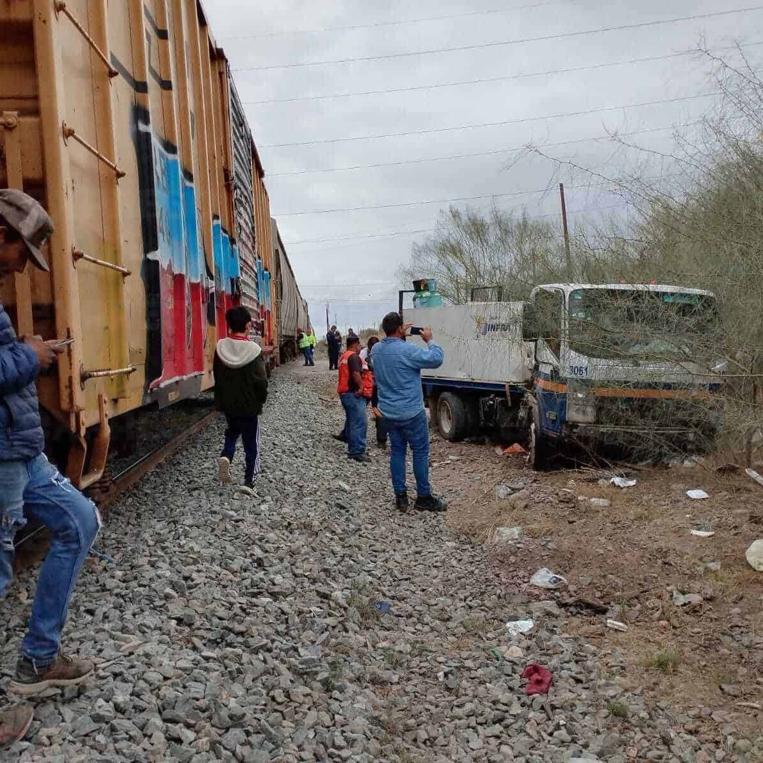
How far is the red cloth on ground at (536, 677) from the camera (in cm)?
362.7
